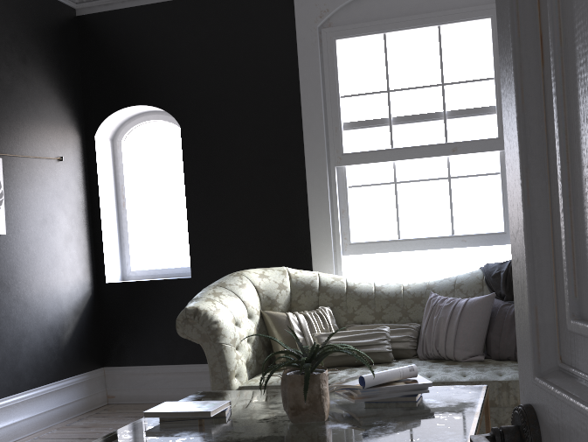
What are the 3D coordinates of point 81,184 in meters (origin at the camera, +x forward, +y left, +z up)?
(6.91, 1.86, 0.32)

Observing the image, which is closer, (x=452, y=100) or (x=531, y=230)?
(x=531, y=230)

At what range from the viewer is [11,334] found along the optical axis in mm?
5803

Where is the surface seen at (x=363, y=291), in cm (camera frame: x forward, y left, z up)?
(565, -51, -51)

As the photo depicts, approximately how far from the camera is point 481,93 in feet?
19.6

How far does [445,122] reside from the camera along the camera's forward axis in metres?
6.04

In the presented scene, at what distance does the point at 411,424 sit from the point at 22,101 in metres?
4.57

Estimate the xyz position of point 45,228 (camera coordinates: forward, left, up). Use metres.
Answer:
(6.35, 2.00, -0.07)

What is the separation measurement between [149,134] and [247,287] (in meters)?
2.41

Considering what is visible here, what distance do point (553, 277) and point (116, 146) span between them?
22.2ft

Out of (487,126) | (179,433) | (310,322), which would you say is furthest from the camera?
(487,126)

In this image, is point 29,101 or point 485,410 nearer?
point 485,410

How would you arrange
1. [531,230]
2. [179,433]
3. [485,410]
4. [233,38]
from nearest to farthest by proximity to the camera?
1. [531,230]
2. [179,433]
3. [485,410]
4. [233,38]

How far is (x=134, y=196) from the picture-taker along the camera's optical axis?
728cm

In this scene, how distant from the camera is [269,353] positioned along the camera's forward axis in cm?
550

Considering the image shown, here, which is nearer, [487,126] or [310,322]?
[310,322]

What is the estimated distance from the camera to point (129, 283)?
6.90 m

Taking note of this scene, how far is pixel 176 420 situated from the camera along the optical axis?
10.6 ft

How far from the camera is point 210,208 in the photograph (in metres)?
6.69

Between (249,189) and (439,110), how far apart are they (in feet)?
5.60

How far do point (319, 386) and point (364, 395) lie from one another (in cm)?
31

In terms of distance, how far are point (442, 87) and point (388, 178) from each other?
815 millimetres

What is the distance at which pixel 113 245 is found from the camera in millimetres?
7148
